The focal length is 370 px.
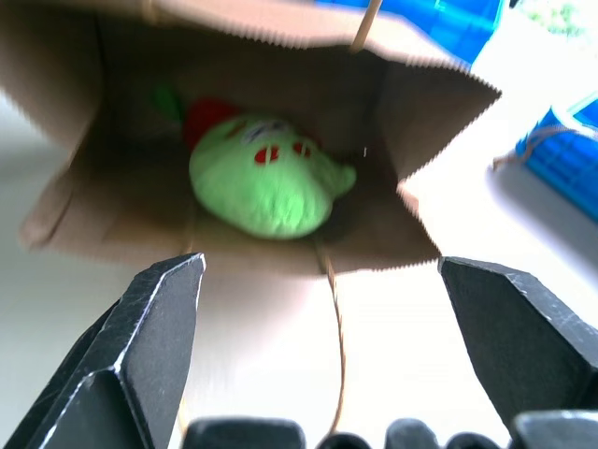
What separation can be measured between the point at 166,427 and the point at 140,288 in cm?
2.7

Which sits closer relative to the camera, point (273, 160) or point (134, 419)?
point (134, 419)

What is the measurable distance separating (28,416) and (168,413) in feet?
0.083

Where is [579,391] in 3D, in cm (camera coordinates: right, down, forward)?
(4.7, 2.8, 6.1)

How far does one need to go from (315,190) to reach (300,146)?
0.027 meters

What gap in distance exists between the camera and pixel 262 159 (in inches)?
7.44

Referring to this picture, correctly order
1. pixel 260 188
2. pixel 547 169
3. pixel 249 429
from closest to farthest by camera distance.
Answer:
pixel 249 429 < pixel 260 188 < pixel 547 169

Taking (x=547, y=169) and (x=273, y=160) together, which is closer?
(x=273, y=160)

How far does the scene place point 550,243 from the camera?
303 mm

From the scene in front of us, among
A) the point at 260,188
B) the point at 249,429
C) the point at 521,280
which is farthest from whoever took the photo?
the point at 260,188

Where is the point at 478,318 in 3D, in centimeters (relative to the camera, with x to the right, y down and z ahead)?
(4.3, 2.2, 8.6)

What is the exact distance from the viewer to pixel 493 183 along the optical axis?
1.087 ft

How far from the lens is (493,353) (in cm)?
8.0

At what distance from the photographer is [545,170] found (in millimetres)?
347

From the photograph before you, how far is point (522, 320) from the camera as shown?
7.1 cm

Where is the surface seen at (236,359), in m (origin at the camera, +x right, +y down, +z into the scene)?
(-0.029, 0.068, 0.187)

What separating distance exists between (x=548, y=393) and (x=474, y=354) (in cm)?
2.3

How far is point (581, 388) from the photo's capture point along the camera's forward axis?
0.199ft

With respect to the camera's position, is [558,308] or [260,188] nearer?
[558,308]

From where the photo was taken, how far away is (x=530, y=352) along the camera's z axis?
6.9 centimetres

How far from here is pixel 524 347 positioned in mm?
70
